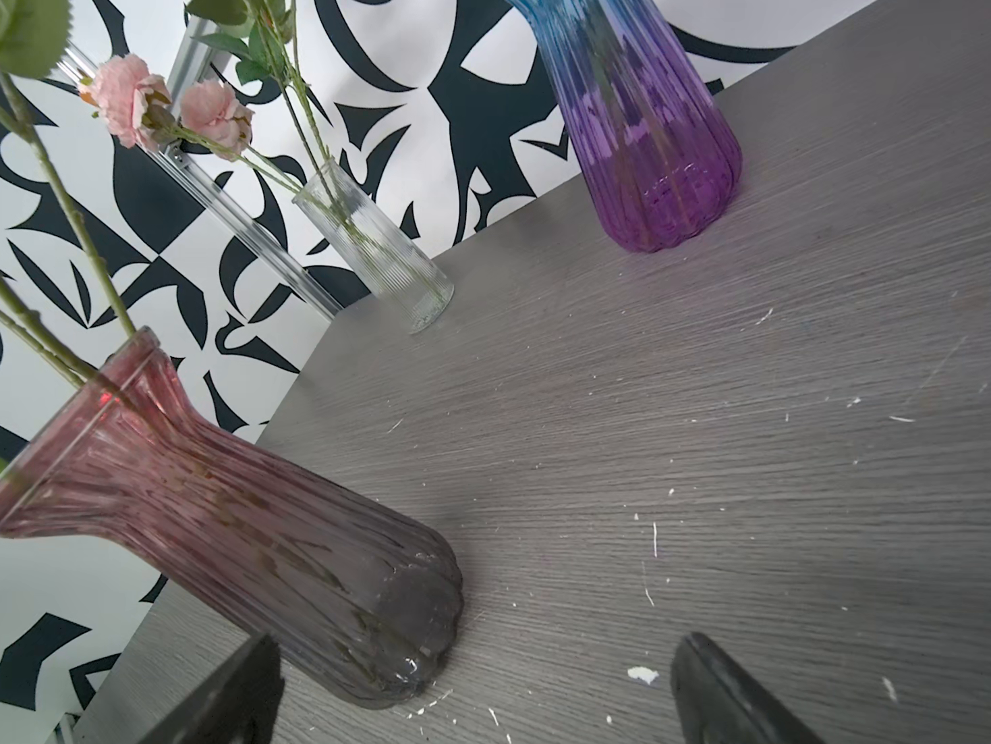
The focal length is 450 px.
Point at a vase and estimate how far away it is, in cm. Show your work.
Position in the image: (326, 572)
Endpoints: (43, 428), (461, 606)
Apparent size = √((461 − 43)² + (606 − 428)²) = 454 px
Actual size ≈ 21.3 cm
Distance = focal length × actual size ÷ apparent size = 450 × 21.3 ÷ 454 = 21.1 cm
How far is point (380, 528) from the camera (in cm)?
25.1
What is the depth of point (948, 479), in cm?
16.5
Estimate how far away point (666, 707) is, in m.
0.181
